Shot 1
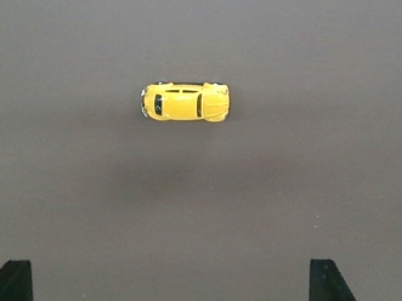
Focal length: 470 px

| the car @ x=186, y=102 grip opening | 46 mm |
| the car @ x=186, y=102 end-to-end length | 107 mm |
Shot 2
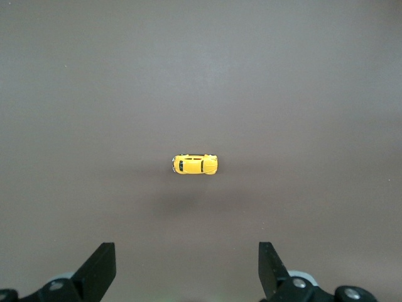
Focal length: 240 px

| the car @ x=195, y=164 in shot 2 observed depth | 572 mm |
